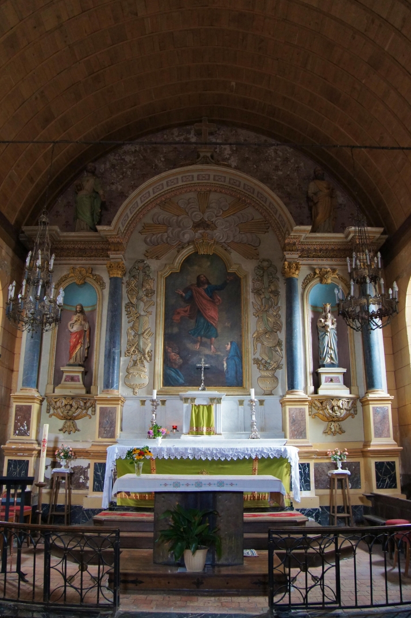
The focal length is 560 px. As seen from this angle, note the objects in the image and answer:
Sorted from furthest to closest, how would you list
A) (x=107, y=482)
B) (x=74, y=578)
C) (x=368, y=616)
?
(x=107, y=482) → (x=74, y=578) → (x=368, y=616)

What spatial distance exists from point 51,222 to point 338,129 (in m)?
6.57

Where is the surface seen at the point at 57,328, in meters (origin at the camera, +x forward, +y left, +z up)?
(11.82, 3.15, -0.41)

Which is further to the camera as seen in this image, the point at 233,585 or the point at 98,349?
the point at 98,349

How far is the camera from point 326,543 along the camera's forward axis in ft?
24.6

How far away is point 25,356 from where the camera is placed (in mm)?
11099

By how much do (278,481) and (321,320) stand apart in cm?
520

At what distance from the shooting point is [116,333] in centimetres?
1151

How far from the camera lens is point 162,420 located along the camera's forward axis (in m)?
11.3

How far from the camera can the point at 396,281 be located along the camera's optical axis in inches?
445

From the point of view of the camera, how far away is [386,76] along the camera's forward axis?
379 inches

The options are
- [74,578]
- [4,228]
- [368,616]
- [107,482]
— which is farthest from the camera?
[4,228]

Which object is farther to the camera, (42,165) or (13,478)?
(42,165)

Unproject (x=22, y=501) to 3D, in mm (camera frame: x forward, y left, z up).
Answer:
(7423, 2445, -2564)

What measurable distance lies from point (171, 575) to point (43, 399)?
237 inches

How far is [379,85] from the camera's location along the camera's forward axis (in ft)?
32.5

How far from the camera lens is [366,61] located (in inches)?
383

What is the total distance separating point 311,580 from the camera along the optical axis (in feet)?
21.1

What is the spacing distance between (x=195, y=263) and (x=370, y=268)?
4.81 metres

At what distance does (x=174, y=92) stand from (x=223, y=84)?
1058 millimetres

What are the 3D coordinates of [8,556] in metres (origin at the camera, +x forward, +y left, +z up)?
(7.71, 2.72, -3.44)

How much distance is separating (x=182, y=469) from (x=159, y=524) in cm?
291

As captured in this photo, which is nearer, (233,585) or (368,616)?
(368,616)
